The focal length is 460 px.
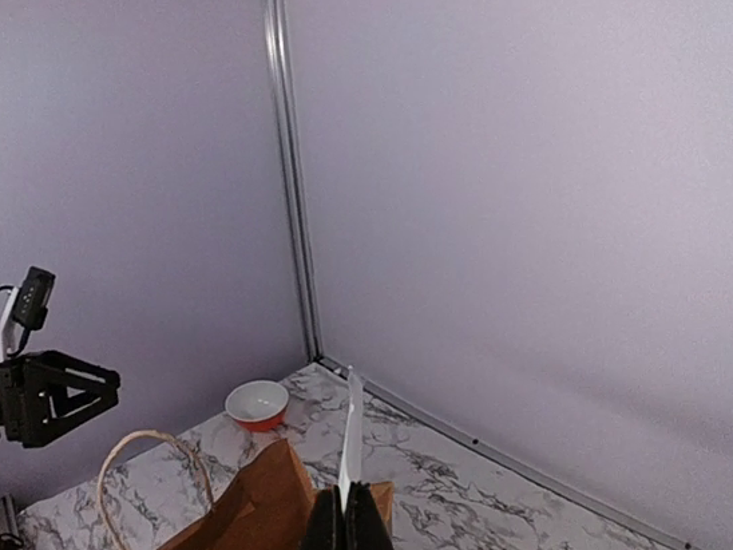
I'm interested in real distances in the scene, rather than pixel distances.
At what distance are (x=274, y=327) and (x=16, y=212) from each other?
22.62 inches

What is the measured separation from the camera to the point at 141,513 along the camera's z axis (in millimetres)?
612

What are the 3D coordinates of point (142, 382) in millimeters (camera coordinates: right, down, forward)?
(-417, 201, 777)

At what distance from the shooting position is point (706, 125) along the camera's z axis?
14.53 inches

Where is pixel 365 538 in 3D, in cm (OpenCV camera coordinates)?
(0.0, 4.6, 7.2)

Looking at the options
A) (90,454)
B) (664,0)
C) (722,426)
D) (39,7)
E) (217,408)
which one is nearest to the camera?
(664,0)

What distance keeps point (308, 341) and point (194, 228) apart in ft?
1.274

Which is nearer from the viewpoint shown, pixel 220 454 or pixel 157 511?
pixel 157 511

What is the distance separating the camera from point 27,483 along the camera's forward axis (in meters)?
0.628

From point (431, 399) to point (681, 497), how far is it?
47.1 centimetres

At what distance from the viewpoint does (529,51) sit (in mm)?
488

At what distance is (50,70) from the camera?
0.537m

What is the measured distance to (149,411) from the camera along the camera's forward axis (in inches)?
31.34

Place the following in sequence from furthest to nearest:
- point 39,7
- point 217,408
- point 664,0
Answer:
point 217,408 > point 39,7 > point 664,0

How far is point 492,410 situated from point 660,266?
1.217 feet

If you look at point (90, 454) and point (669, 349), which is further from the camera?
point (90, 454)

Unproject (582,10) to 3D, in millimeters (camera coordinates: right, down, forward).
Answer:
(246, -293, 420)

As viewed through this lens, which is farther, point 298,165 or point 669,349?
point 298,165

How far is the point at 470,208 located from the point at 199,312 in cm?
53.0

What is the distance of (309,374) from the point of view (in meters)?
0.965

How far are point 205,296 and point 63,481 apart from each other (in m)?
0.468

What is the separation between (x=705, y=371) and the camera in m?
0.443

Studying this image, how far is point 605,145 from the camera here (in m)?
0.464
